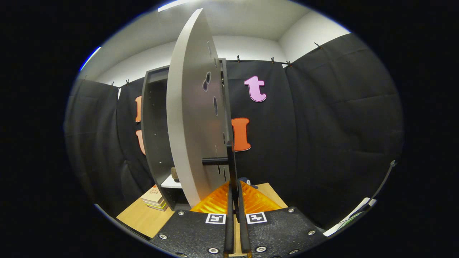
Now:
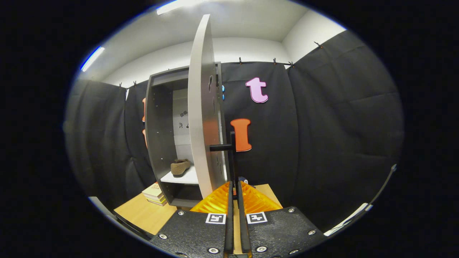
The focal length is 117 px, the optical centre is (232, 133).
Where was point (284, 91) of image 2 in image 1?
[282, 90]
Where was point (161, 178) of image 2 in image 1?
[162, 183]
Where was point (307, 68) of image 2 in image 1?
[305, 67]
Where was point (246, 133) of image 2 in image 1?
[245, 132]
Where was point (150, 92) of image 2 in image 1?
[147, 90]
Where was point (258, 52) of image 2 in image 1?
[255, 50]
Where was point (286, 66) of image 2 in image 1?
[283, 65]
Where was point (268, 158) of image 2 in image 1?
[267, 158]
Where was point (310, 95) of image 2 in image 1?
[308, 94]
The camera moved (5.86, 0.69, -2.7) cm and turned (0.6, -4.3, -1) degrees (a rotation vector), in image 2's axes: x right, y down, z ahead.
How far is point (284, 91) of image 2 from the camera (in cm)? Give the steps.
Match in image 1: (282, 90)
Lens distortion: too large to triangulate
Depth ≈ 92.1 cm
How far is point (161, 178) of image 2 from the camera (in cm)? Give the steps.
Match in image 1: (162, 183)
Lens distortion: too large to triangulate
Depth ≈ 47.2 cm
